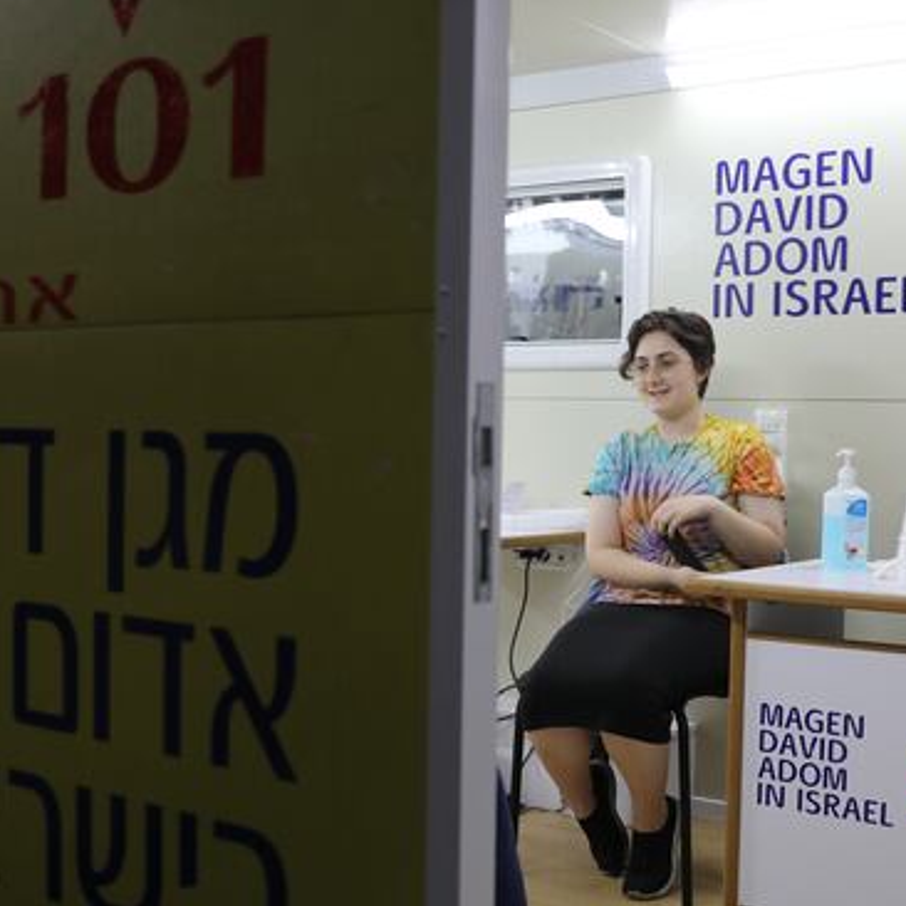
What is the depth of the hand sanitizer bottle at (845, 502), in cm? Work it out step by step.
Opposite edges: (848, 448), (844, 570)
Real span ≈ 30.2 cm
Span in the image = √((848 - 844)² + (570 - 448)²) = 122 px
Focal length ≈ 1370 px
Depth = focal length · real span / span in the image = 1370 · 30.2 / 122 = 339.1 cm
